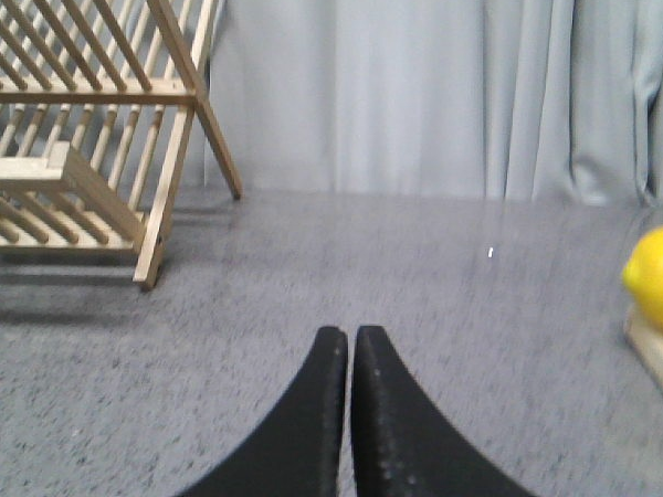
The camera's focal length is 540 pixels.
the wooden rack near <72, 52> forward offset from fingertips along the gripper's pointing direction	37 centimetres
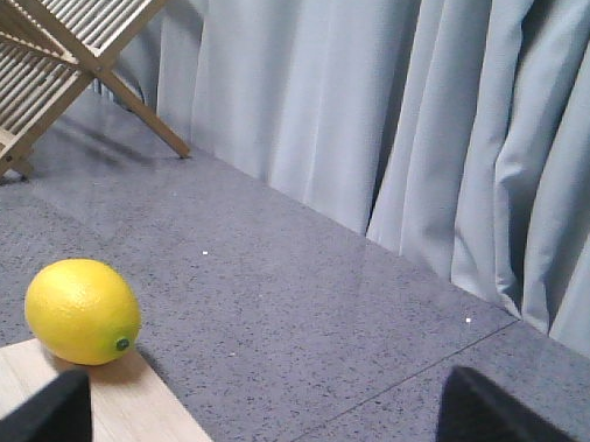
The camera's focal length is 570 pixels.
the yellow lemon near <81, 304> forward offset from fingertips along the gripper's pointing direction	22 centimetres
